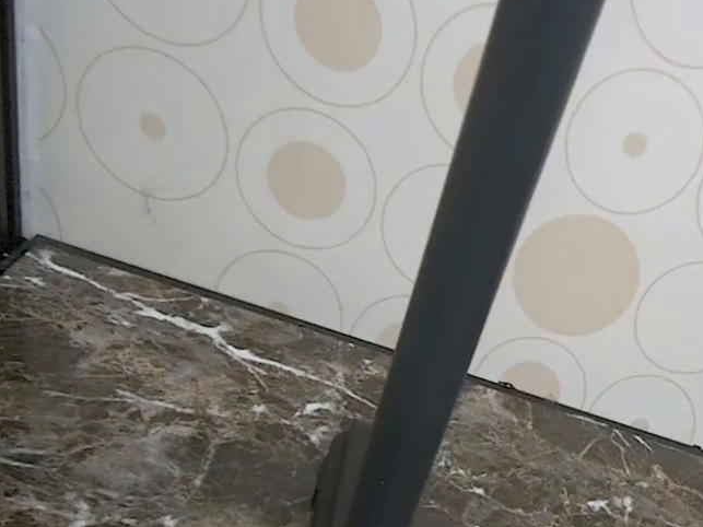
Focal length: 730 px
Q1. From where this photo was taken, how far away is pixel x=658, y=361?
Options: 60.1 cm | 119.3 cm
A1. 60.1 cm

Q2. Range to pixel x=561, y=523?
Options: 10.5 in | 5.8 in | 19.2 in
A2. 19.2 in

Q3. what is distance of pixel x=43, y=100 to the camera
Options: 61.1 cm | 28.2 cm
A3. 61.1 cm

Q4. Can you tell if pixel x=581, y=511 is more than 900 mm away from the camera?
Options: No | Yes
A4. No

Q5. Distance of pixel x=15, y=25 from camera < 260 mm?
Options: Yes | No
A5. No

